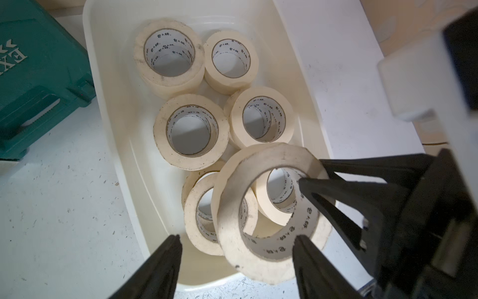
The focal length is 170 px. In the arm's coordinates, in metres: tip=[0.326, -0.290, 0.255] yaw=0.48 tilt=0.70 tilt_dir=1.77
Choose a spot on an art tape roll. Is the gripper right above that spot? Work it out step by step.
Art tape roll: pixel (186, 105)
Spot straight below the gripper: (226, 225)
Gap right in the picture ~ -0.047 m
Gap up in the picture ~ 0.148 m
Picture right, in the arm's axes = (cos(yaw), sin(yaw)) = (cos(0.48), sin(0.48)) = (0.887, 0.462)
Picture up, in the arm's axes = (-sin(yaw), cos(yaw)) = (-0.462, 0.887)
Move = gap right * picture right + gap up * picture up = -0.047 * (0.887, 0.462) + 0.148 * (-0.462, 0.887) = (-0.110, 0.110) m
New position = tip + move = (0.326, -0.290) + (-0.110, 0.110) = (0.216, -0.180) m
Length of the move = sqrt((-0.110)**2 + 0.110**2) = 0.156 m
Lined up (within 0.02 m)? 0.156 >= 0.02, so no
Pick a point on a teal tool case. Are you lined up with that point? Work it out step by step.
Teal tool case: pixel (47, 85)
Spot straight below the gripper: (226, 225)
Gap right in the picture ~ -0.252 m
Gap up in the picture ~ 0.171 m
Picture right, in the arm's axes = (cos(yaw), sin(yaw)) = (cos(0.48), sin(0.48)) = (0.887, 0.462)
Picture up, in the arm's axes = (-sin(yaw), cos(yaw)) = (-0.462, 0.887)
Move = gap right * picture right + gap up * picture up = -0.252 * (0.887, 0.462) + 0.171 * (-0.462, 0.887) = (-0.303, 0.035) m
New position = tip + move = (0.326, -0.290) + (-0.303, 0.035) = (0.023, -0.255) m
Length of the move = sqrt((-0.303)**2 + 0.035**2) = 0.305 m
Lined up (within 0.02 m)? 0.305 >= 0.02, so no
